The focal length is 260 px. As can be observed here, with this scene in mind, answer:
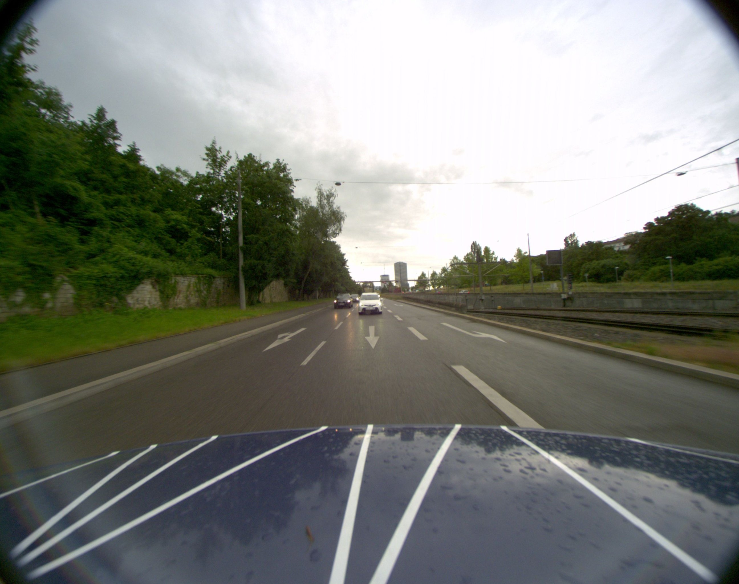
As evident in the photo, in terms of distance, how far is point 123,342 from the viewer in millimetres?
8240

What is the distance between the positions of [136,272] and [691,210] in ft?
230

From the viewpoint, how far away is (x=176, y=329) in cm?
1100

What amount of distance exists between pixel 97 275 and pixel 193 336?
5.94m

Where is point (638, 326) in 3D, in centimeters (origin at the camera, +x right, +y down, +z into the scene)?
(1192, 140, 1157)

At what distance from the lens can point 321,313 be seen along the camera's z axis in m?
22.0

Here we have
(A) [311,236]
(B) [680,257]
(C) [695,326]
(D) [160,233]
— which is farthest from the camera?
(B) [680,257]

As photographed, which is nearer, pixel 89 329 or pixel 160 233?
pixel 89 329

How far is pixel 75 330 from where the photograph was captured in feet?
29.7

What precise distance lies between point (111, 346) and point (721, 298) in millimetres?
31610

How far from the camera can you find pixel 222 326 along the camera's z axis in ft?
42.2

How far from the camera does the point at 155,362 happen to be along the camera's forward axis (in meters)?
6.32

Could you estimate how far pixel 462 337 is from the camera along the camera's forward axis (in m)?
9.02

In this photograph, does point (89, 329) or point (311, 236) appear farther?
point (311, 236)

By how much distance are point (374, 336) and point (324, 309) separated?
18.0m

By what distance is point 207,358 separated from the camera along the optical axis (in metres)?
7.26

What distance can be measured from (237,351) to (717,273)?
55.3 m

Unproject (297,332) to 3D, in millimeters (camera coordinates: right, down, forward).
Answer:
(-3257, 1658, 11513)

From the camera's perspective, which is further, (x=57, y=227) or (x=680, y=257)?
(x=680, y=257)

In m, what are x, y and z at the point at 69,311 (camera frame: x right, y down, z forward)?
(-12.34, 0.69, 10.62)

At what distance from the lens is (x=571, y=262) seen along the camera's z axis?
79.6m

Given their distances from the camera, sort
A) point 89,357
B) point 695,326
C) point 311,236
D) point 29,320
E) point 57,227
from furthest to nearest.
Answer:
point 311,236
point 57,227
point 695,326
point 29,320
point 89,357

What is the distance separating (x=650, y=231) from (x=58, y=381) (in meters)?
67.9
